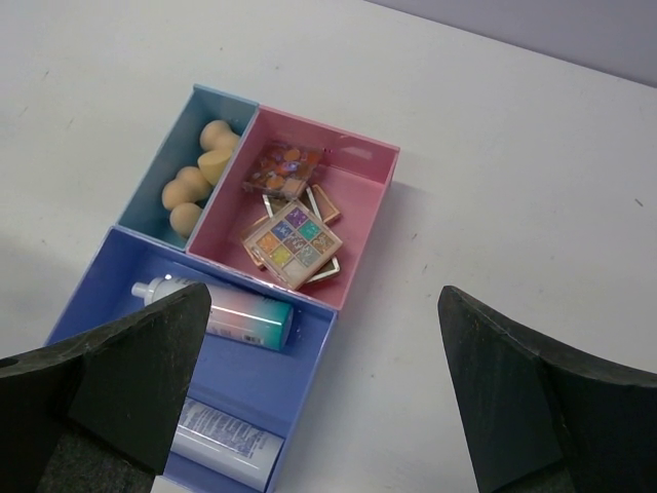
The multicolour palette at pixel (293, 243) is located 252 mm from the end effector's fingertips.
